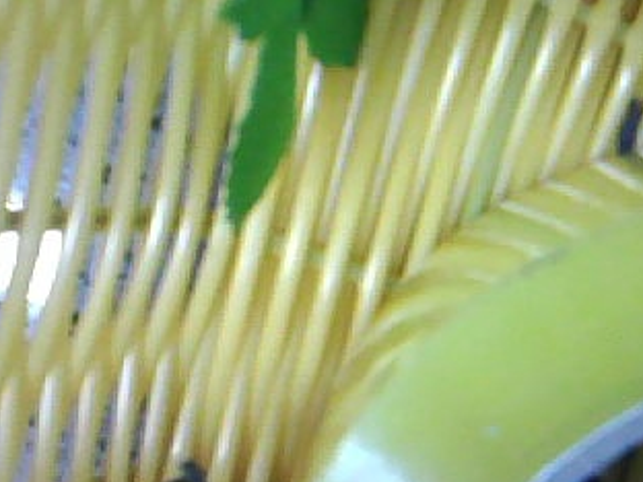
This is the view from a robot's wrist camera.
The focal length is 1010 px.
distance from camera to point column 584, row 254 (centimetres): 8.1
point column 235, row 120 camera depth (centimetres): 13.4
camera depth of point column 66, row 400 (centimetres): 13.2
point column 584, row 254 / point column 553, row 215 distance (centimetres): 3.5
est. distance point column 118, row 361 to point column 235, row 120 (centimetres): 3.5
